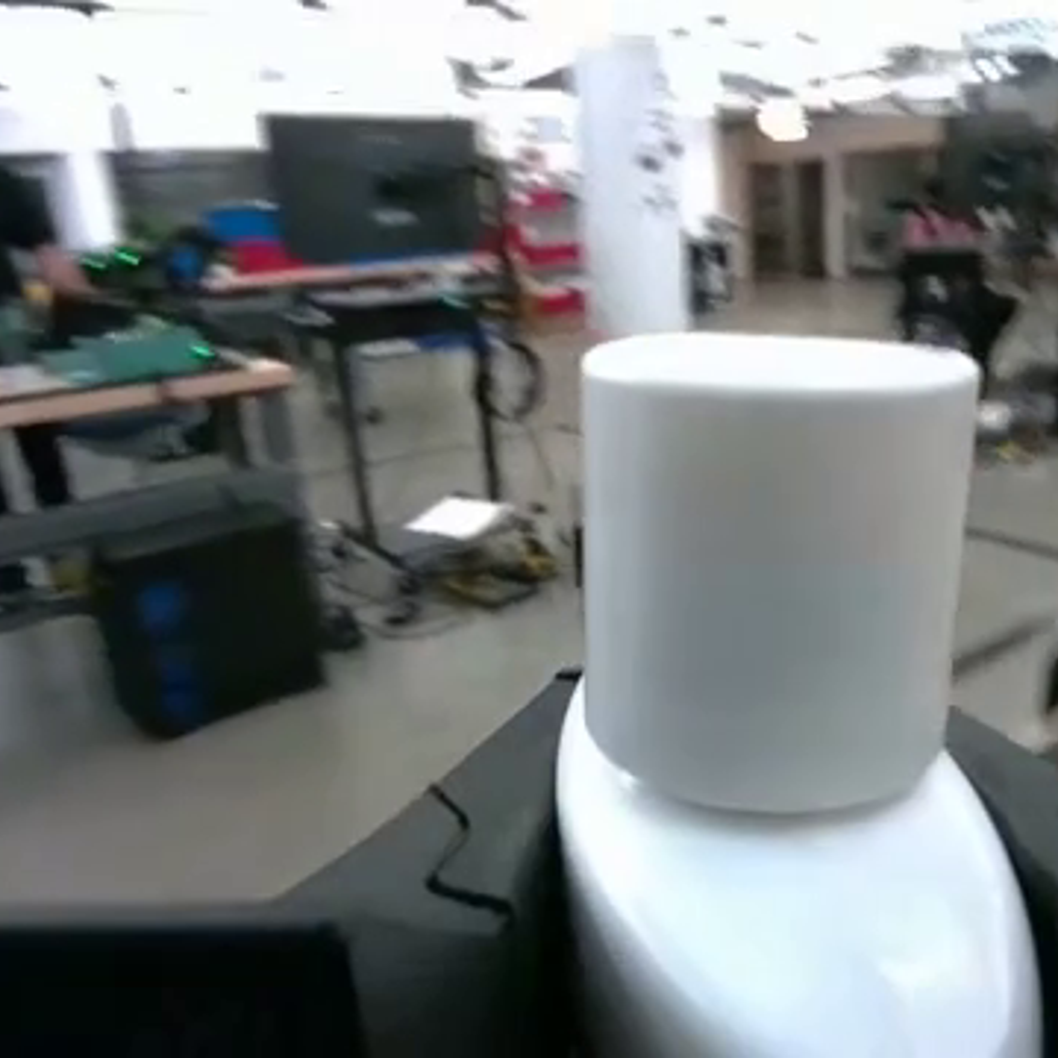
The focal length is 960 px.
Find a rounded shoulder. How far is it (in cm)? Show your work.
Pixel: (662, 883)
Endpoints: (568, 874), (1012, 874)
Apparent size = 1012 - 568 = 444 px
Actual size ~ 3.3 cm
Depth = focal length * actual size / apparent size = 960 * 3.3 / 444 = 7.1 cm
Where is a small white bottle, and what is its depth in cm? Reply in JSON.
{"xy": [774, 589], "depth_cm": 6.5}
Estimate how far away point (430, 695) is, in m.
2.507
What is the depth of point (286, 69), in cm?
462.0
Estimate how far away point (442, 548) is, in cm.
324.2
